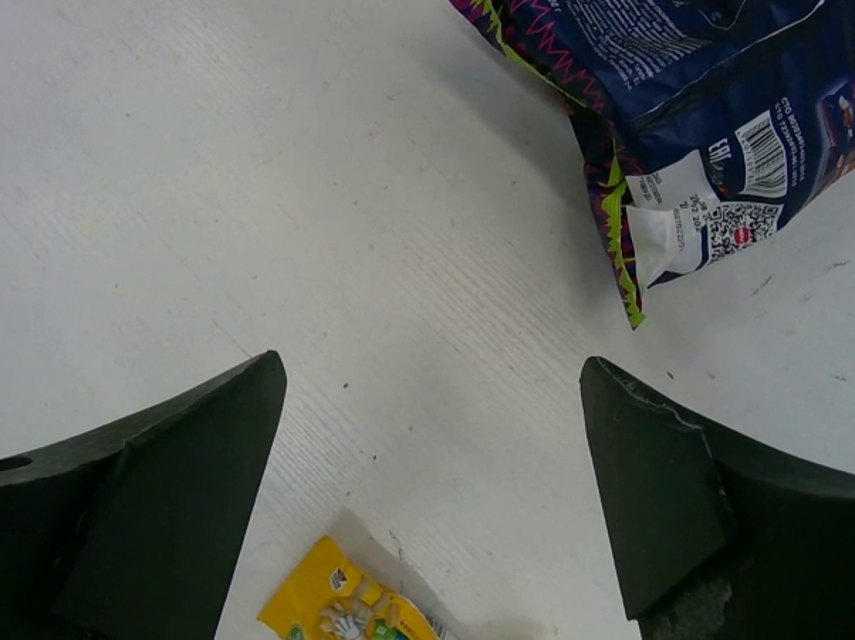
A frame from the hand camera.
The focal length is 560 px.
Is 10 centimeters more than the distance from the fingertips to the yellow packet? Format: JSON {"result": false}
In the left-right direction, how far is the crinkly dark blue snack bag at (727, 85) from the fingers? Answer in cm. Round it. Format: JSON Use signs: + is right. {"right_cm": 11}
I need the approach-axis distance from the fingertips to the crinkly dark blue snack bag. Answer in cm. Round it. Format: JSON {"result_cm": 11}
